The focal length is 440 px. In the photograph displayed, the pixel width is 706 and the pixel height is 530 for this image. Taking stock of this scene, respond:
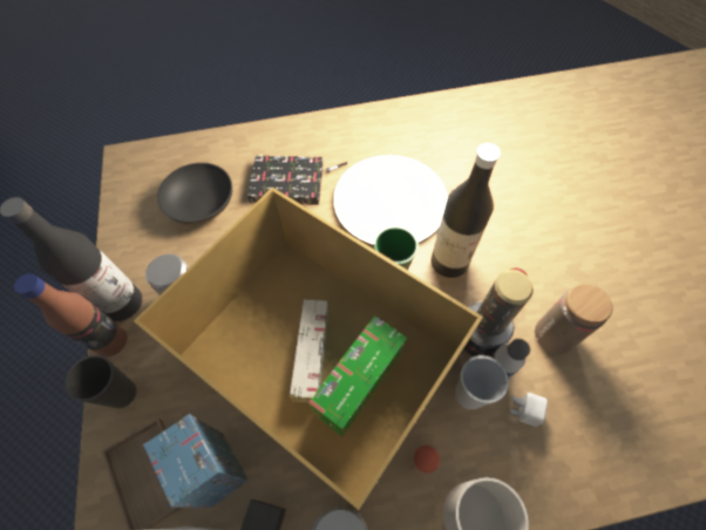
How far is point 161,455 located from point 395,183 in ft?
2.203

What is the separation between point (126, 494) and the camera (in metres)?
0.673

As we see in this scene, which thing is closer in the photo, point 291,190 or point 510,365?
point 510,365

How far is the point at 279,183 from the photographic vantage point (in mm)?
934

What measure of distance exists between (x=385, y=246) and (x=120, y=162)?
0.650 meters

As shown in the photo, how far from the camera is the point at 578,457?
691 millimetres

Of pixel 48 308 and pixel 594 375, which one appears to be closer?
pixel 48 308

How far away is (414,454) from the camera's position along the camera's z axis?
677 millimetres

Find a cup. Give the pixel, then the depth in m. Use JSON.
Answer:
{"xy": [481, 382], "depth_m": 0.733}

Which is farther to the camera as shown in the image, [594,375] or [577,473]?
[594,375]

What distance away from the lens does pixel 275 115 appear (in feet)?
7.521

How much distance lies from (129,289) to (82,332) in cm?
12.0

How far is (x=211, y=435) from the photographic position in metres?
0.625

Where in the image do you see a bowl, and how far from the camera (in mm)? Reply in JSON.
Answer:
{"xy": [195, 192], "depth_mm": 955}

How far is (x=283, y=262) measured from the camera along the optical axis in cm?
86.9

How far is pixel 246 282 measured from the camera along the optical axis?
0.838 m

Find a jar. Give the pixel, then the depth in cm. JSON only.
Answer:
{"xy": [572, 318], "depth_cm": 66.7}

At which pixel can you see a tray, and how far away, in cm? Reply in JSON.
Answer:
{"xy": [137, 480], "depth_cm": 68.3}

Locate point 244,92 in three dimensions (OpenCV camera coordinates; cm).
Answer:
(-58.4, -93.2, 238.3)

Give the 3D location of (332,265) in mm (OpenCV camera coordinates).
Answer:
(-38, 1, 827)

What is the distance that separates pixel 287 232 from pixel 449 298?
352 mm
